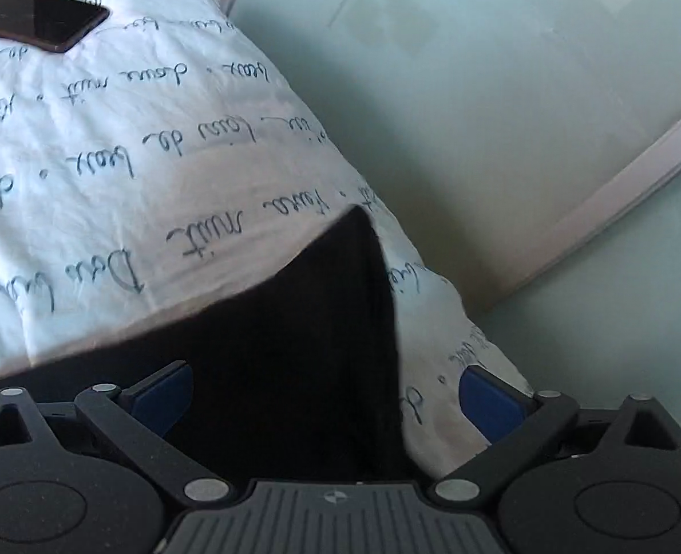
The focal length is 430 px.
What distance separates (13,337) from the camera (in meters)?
0.134

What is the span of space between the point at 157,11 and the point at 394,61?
329 millimetres

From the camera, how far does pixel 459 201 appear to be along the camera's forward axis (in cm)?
51.1

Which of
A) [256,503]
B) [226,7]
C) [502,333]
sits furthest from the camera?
[226,7]

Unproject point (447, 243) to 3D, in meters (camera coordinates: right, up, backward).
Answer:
(0.139, 0.043, -0.546)

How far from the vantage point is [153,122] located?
0.216 metres

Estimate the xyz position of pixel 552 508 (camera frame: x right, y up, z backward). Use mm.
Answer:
(33, -36, -53)

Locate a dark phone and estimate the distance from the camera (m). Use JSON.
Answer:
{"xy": [24, 16], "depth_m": 0.206}

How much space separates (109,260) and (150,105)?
108 millimetres

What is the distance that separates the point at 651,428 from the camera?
0.071 metres

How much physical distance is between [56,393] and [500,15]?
1.661ft

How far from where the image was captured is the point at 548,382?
53.1 cm

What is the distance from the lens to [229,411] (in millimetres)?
163

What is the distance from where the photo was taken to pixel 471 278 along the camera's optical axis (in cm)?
53.4

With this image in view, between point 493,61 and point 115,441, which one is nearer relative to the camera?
point 115,441

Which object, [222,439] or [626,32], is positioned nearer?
[222,439]

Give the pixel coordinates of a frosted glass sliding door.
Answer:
(510, 82)

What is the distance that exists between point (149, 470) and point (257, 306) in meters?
0.133

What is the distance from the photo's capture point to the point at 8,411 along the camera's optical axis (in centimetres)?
7.1
